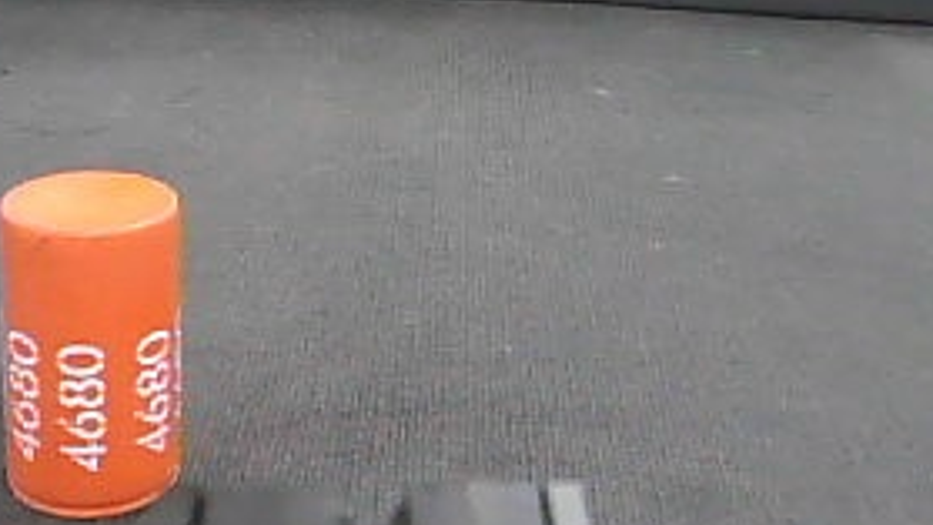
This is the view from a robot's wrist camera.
Operator: Test: the orange cylinder width greater than 9 cm?
Robot: Nope
